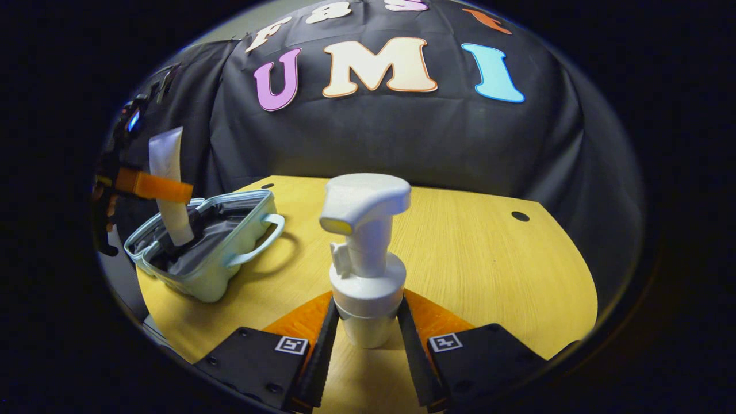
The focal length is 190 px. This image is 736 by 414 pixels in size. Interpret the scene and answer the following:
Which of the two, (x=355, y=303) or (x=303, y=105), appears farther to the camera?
(x=303, y=105)

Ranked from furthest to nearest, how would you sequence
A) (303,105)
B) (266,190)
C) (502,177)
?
(303,105), (502,177), (266,190)

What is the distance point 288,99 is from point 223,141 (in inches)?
20.77

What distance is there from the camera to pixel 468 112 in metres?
0.421

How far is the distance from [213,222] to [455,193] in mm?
717

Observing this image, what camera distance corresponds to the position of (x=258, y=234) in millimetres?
325

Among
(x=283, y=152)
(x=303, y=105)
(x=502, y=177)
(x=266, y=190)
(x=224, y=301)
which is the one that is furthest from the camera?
(x=283, y=152)

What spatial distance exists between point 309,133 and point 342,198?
2.214ft

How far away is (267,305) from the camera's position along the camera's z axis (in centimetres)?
20.0

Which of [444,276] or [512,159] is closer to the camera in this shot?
[444,276]

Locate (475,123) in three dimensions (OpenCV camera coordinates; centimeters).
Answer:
(32.6, -30.5, 43.0)

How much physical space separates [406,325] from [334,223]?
0.083 meters

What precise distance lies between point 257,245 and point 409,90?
0.628 metres

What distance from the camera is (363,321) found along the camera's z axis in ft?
0.322

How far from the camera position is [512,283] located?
0.199m

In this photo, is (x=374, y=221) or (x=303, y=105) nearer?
(x=374, y=221)

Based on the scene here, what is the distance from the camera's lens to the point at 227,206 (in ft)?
1.277

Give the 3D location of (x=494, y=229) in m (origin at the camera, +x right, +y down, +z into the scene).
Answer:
(0.284, 0.042, 0.342)

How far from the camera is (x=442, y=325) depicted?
0.079 meters

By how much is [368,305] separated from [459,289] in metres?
0.193

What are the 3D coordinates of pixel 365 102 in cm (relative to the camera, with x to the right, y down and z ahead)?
(-0.8, -41.0, 50.4)

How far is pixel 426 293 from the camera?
8.60 inches

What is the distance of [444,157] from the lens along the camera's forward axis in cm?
52.0
